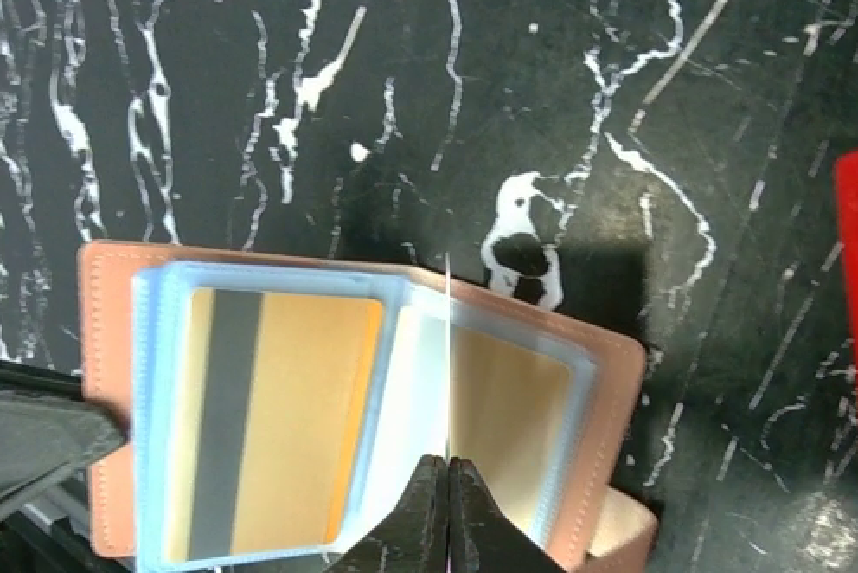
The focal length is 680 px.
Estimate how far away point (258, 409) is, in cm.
18.3
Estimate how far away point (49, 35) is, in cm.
27.4
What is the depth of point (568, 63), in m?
0.16
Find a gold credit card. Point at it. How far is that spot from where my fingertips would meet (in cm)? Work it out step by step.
Where the fingertips would meet: pixel (450, 478), depth ≈ 14.9 cm
Gold credit card: pixel (272, 378), depth ≈ 18.0 cm
Ahead = object depth - fingertip depth = 18.0 - 14.9 = 3.1 cm
Right of the fingertips ≈ -4.8 cm
Down from the fingertips ≈ -2.2 cm
Straight-line distance = sqrt(ahead^2 + right^2 + down^2) = sqrt(3.1^2 + (-4.8)^2 + (-2.2)^2) = 6.1 cm
